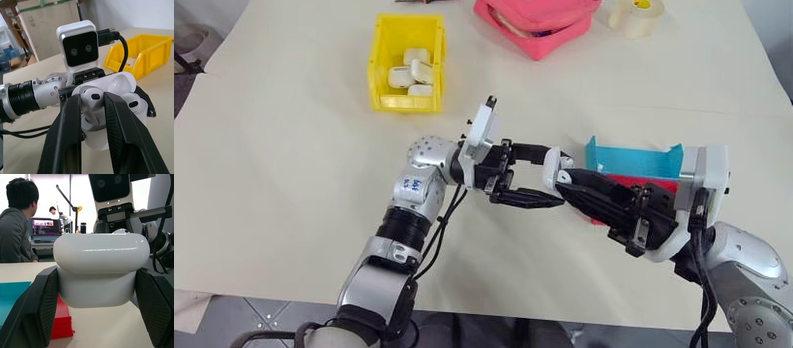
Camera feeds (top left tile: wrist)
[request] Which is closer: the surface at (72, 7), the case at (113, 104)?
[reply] The case at (113, 104)
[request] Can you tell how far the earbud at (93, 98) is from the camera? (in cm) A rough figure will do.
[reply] 10cm
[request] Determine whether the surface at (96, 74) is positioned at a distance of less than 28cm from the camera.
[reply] Yes
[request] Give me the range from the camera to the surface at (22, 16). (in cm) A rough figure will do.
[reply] 95cm
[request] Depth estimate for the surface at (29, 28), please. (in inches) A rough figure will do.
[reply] 39in
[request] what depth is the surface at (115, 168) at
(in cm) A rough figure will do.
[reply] 7cm
